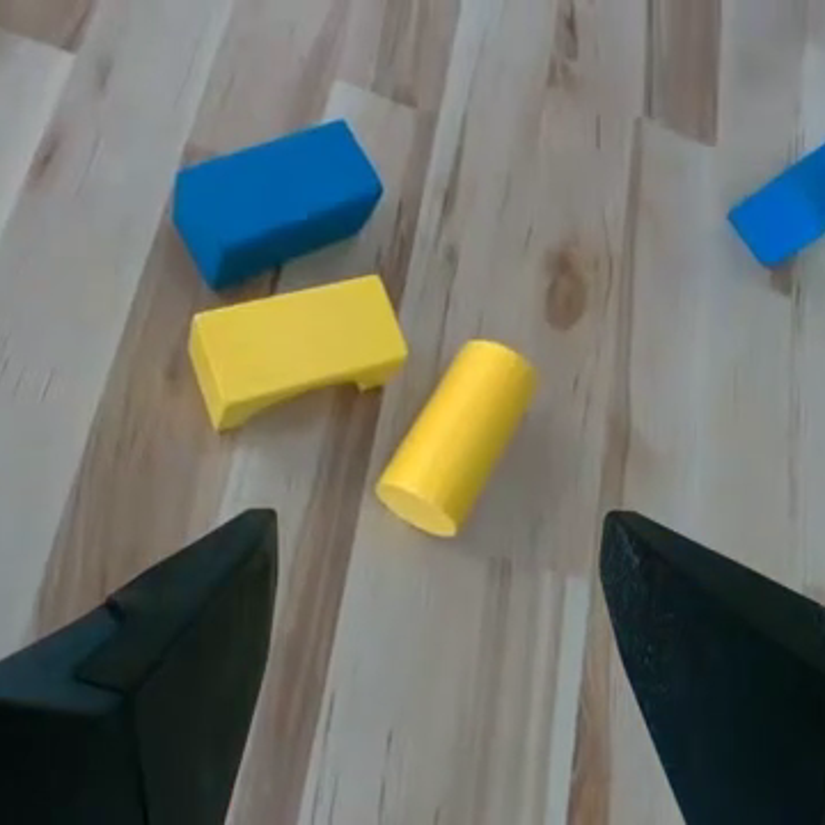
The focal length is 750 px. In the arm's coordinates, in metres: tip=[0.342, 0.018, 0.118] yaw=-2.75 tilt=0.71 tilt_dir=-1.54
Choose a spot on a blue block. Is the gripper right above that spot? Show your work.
Blue block: pixel (278, 195)
Going straight down, the gripper lands at: (298, 605)
Offset right in the image ≈ -0.016 m
Offset up in the image ≈ 0.121 m
Image right, in the arm's axes = (cos(yaw), sin(yaw)) = (cos(-2.75), sin(-2.75)) = (-0.924, -0.382)
Image up, in the arm's axes = (-sin(yaw), cos(yaw)) = (0.382, -0.924)
Move = offset right × image right + offset up × image up = -0.016 × (-0.924, -0.382) + 0.121 × (0.382, -0.924) = (0.061, -0.106) m
New position = tip + move = (0.342, 0.018) + (0.061, -0.106) = (0.403, -0.088) m
Length of the move = √(0.061² + (-0.106)²) = 0.122 m
Lined up (within 0.02 m)? 0.122 ≥ 0.02, so no
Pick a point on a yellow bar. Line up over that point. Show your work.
Yellow bar: pixel (299, 347)
Going straight down, the gripper lands at: (298, 605)
Offset right in the image ≈ -0.007 m
Offset up in the image ≈ 0.072 m
Image right, in the arm's axes = (cos(yaw), sin(yaw)) = (cos(-2.75), sin(-2.75)) = (-0.924, -0.382)
Image up, in the arm's axes = (-sin(yaw), cos(yaw)) = (0.382, -0.924)
Move = offset right × image right + offset up × image up = -0.007 × (-0.924, -0.382) + 0.072 × (0.382, -0.924) = (0.034, -0.064) m
New position = tip + move = (0.342, 0.018) + (0.034, -0.064) = (0.376, -0.046) m
Length of the move = √(0.034² + (-0.064)²) = 0.072 m
Lined up already (within 0.02 m)? 0.072 ≥ 0.02, so no
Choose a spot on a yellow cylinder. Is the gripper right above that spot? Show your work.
Yellow cylinder: pixel (454, 436)
Going straight down, the gripper lands at: (298, 605)
Offset right in the image ≈ 0.043 m
Offset up in the image ≈ 0.049 m
Image right, in the arm's axes = (cos(yaw), sin(yaw)) = (cos(-2.75), sin(-2.75)) = (-0.924, -0.382)
Image up, in the arm's axes = (-sin(yaw), cos(yaw)) = (0.382, -0.924)
Move = offset right × image right + offset up × image up = 0.043 × (-0.924, -0.382) + 0.049 × (0.382, -0.924) = (-0.021, -0.062) m
New position = tip + move = (0.342, 0.018) + (-0.021, -0.062) = (0.321, -0.044) m
Length of the move = √((-0.021)² + (-0.062)²) = 0.065 m
Lined up (within 0.02 m)? 0.065 ≥ 0.02, so no
